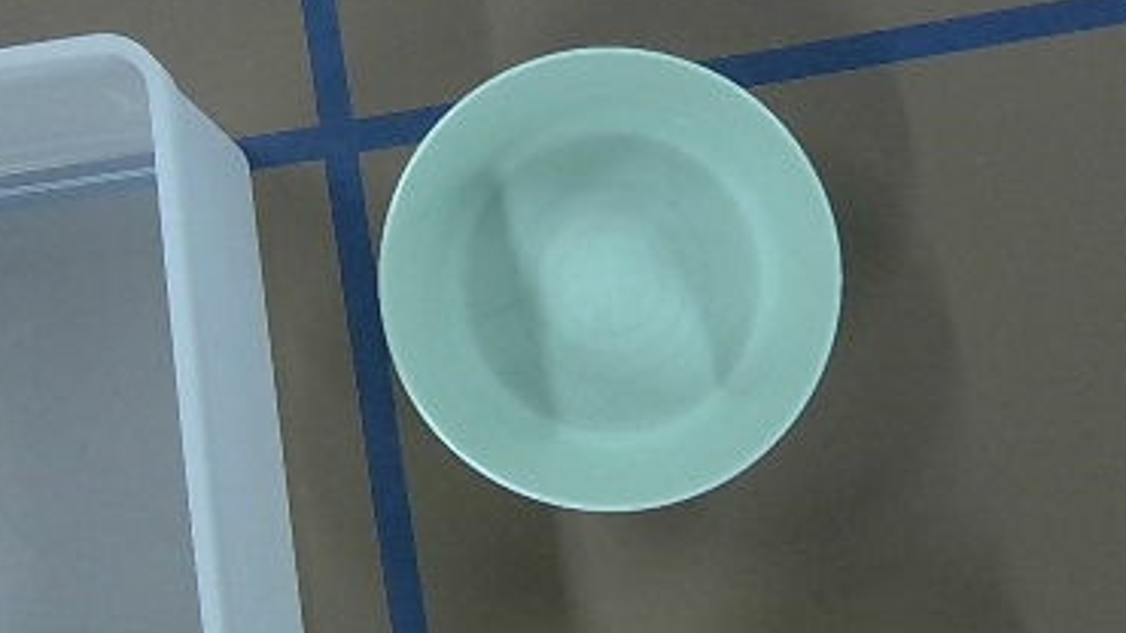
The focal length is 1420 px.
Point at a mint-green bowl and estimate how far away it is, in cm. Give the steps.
Location: (610, 275)
Endpoints: (610, 50), (610, 509)
Apparent size = 509 - 50 = 459 px
Real size ≈ 12.0 cm
Depth = focal length · real size / apparent size = 1420 · 12.0 / 459 = 37.1 cm
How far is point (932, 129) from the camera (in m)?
0.412
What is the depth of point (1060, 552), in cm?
39.8
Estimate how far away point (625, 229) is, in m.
0.409
